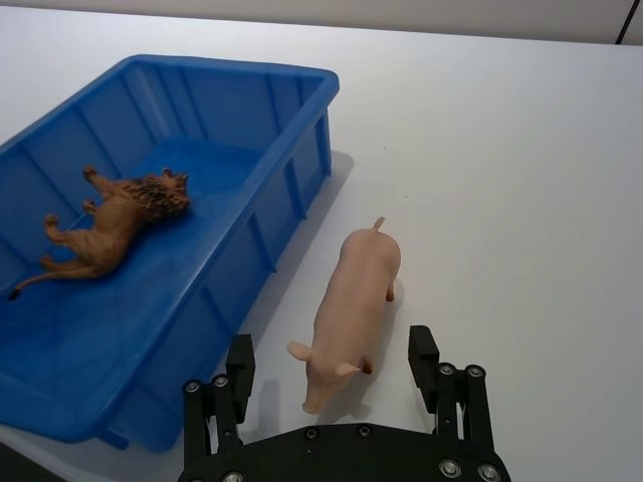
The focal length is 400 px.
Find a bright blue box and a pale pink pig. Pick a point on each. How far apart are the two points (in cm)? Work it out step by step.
Bright blue box: at (298, 180), depth: about 24.3 cm
Pale pink pig: at (354, 295), depth: about 17.7 cm
Difference in the image plane: about 6.8 cm
Depth difference = 24.3 - 17.7 = 6.6 cm
Total distance = sqrt(difference in the image plane^2 + depth difference^2) = sqrt(6.8^2 + 6.6^2) = 9.5 cm
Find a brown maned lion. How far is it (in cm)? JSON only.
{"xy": [119, 215], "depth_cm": 25.9}
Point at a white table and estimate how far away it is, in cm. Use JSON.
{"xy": [522, 181], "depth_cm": 27.9}
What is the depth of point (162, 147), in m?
0.342
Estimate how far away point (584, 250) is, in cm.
23.7
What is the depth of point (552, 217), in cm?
25.5
